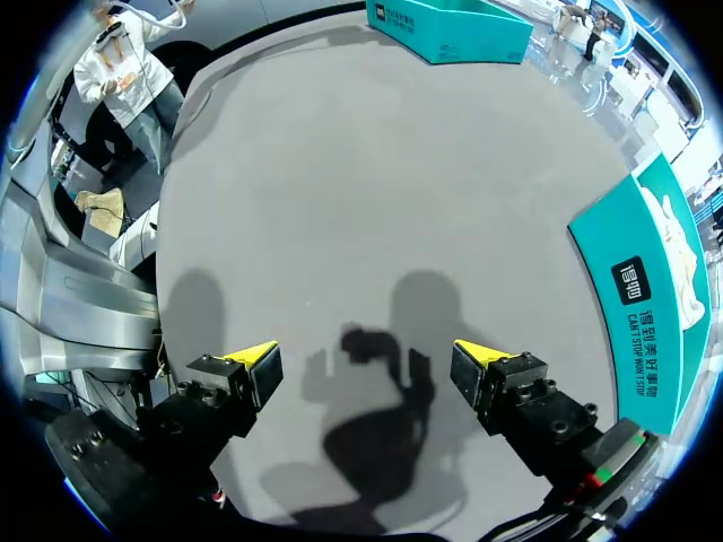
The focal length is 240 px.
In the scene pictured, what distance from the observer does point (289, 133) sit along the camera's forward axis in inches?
12.98

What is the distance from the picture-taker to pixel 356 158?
30.1cm

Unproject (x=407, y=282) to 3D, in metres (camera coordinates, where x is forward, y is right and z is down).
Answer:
(0.248, 0.042, 0.024)

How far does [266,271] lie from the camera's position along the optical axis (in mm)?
267

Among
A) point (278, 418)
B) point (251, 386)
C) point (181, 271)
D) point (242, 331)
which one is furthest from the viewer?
point (181, 271)

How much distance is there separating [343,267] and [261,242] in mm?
112

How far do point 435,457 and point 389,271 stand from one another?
0.22 meters

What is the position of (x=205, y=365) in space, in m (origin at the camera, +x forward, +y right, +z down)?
(0.067, -0.059, 0.038)

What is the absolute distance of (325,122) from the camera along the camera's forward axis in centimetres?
32.9

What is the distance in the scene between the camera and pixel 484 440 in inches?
7.34

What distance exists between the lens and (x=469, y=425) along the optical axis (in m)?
0.20

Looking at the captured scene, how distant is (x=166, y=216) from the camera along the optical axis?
31.5 centimetres

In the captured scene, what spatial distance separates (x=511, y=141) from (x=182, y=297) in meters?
0.55

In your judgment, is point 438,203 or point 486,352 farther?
point 438,203

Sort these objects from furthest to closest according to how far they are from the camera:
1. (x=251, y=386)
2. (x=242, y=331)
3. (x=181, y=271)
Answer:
(x=181, y=271) > (x=242, y=331) > (x=251, y=386)

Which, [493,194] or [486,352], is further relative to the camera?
[493,194]

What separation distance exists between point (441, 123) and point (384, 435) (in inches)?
16.44

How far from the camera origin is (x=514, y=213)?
0.849 feet

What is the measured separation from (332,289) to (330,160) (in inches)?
6.86

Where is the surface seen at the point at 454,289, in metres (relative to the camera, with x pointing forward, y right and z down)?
(0.241, 0.093, 0.031)

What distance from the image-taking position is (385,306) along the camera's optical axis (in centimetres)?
24.3

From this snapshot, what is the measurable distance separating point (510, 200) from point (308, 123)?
31.9cm
